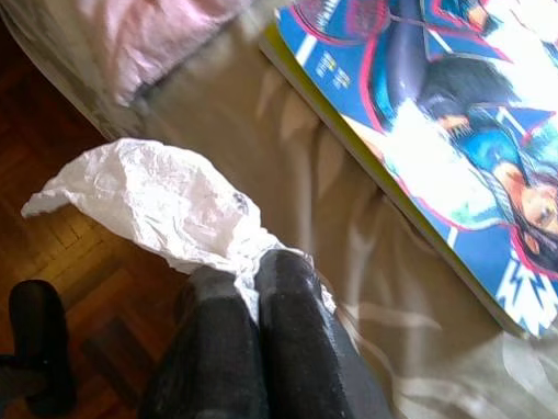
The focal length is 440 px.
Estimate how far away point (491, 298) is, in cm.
22.3
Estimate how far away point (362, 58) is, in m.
0.218
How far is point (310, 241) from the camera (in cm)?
25.0
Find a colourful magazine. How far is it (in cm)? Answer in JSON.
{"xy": [462, 86], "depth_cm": 22.3}
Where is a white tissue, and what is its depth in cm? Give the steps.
Position in the image: (159, 195)
Endpoints: (66, 164), (263, 254)
Apparent size = √((263 − 66)² + (254 − 164)²) = 217 px
Real size ≈ 5.0 cm
Distance = focal length × real size / apparent size = 440 × 5.0 / 217 = 10.1 cm
